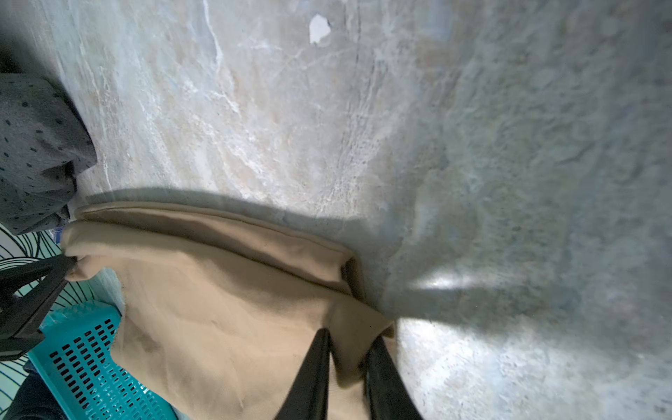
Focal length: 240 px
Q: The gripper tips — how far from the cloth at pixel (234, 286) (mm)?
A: ~66 millimetres.
